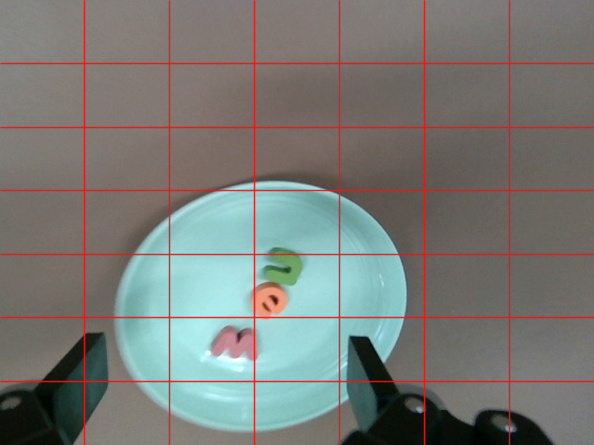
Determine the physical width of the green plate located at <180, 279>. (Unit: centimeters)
20.0 centimetres
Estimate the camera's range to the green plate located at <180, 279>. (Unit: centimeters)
28.5 centimetres
